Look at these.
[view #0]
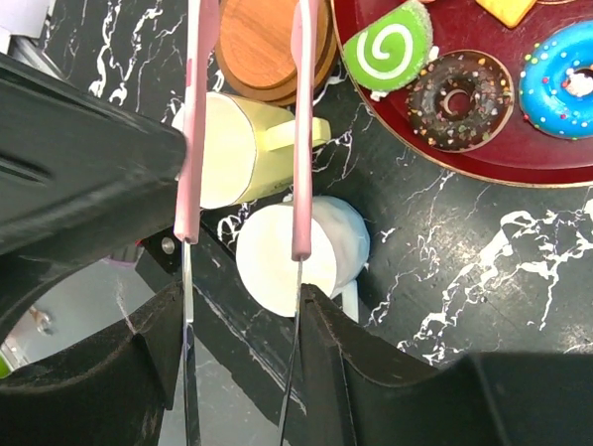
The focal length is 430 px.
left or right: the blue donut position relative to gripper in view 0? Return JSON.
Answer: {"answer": "right"}
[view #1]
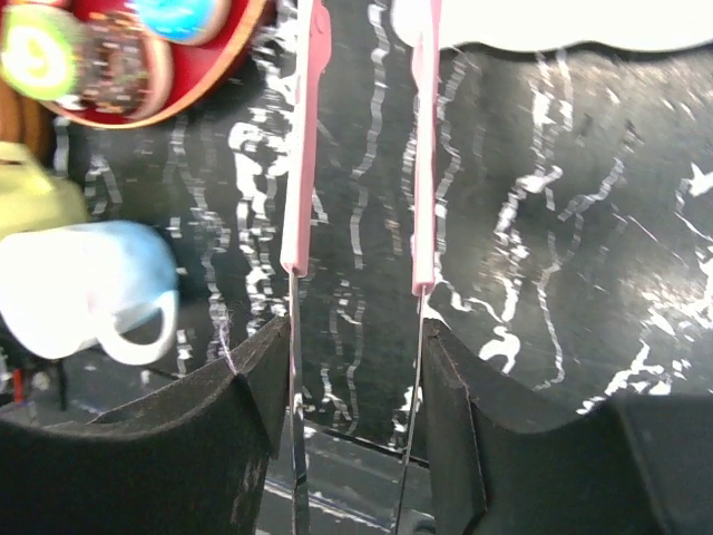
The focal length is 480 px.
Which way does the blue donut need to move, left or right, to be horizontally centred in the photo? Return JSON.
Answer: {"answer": "right"}
